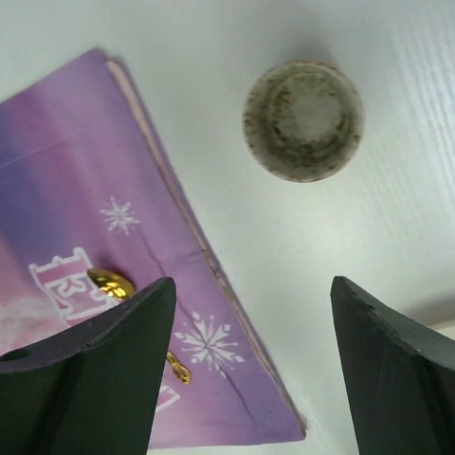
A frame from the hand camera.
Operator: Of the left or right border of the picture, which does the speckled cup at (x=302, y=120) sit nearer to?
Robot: Right.
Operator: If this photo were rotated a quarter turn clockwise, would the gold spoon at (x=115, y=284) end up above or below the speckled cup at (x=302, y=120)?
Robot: Above.
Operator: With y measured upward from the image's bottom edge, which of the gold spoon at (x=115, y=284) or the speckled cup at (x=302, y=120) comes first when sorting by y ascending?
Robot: The gold spoon.
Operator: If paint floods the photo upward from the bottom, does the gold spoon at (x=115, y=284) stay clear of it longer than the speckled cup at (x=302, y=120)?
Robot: No.
